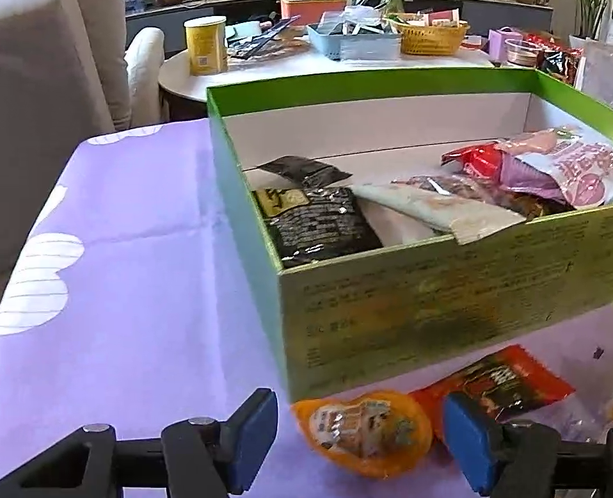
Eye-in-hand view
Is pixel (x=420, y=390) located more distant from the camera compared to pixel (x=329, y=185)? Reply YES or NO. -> NO.
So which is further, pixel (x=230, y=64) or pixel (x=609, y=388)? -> pixel (x=230, y=64)
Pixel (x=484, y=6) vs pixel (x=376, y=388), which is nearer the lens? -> pixel (x=376, y=388)
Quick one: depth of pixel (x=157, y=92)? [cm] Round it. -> 86
